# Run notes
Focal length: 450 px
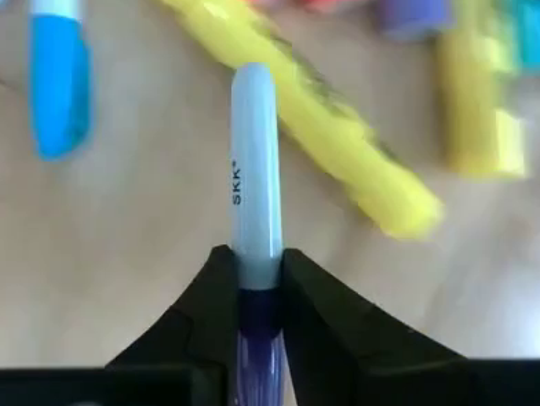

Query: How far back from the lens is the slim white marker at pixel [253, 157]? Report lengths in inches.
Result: The depth is 3.9 inches.
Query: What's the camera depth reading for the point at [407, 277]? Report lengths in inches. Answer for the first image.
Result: Somewhere near 6.2 inches.
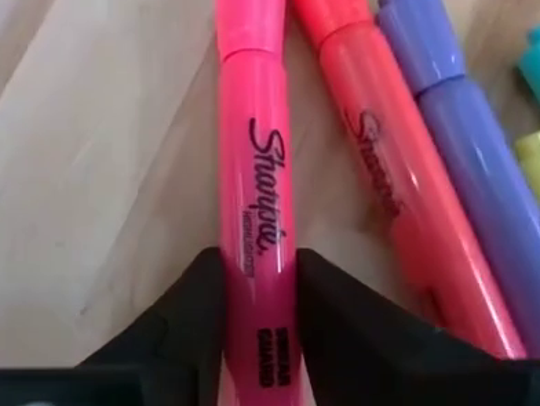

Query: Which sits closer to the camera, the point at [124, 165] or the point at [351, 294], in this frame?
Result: The nearer one is the point at [351, 294].
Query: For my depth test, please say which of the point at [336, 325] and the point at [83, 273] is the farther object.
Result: The point at [83, 273] is deeper.
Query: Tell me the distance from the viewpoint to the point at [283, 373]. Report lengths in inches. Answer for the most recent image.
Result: That's 3.6 inches.
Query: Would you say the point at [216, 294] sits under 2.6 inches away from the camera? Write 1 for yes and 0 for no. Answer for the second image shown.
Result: 0
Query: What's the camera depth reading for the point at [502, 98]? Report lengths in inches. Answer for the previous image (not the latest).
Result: About 5.5 inches.
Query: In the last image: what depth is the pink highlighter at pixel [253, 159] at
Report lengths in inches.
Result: Approximately 3.7 inches.
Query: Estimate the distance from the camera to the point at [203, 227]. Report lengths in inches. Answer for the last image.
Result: Roughly 4.2 inches from the viewpoint.
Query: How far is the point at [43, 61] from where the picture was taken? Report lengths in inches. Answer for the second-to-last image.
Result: I'd say 4.5 inches.
